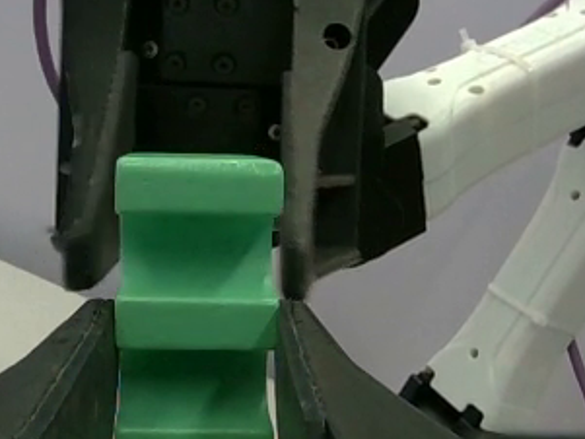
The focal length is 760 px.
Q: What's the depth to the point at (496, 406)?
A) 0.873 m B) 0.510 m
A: B) 0.510 m
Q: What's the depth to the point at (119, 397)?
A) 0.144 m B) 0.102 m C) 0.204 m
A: A) 0.144 m
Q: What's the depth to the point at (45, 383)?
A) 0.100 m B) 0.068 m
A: A) 0.100 m
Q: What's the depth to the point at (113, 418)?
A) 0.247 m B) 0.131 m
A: B) 0.131 m
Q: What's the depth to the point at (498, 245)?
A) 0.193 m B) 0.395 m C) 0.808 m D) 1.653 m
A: C) 0.808 m
